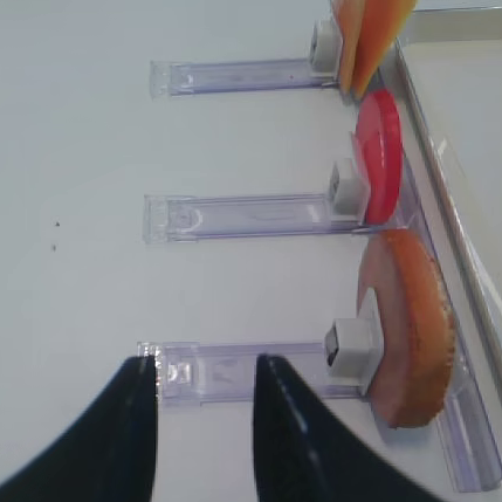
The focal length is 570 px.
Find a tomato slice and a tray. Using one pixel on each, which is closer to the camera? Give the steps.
Tomato slice: pixel (378, 139), depth ~ 33.9 cm
Tray: pixel (487, 73), depth ~ 46.8 cm
Comparison: 33.9 < 46.8
Answer: tomato slice
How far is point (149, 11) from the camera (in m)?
0.546
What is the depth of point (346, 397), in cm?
31.4
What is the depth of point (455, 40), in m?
0.497
